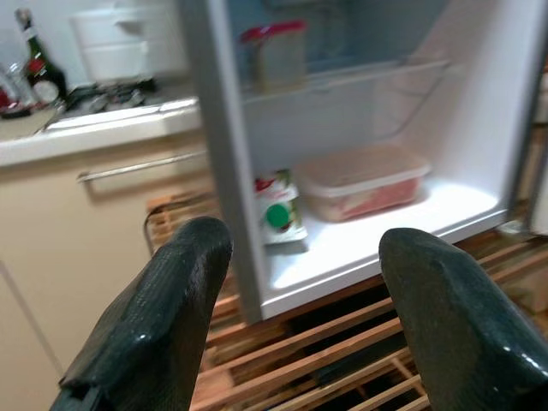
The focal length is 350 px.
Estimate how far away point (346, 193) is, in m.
0.473
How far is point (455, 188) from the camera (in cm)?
52.7
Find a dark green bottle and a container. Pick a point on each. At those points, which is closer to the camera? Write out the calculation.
Dark green bottle: pixel (46, 77), depth ~ 92.6 cm
Container: pixel (276, 44), depth ~ 38.7 cm
Compare the depths: 38.7 < 92.6
Closer: container
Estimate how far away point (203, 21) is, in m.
0.257
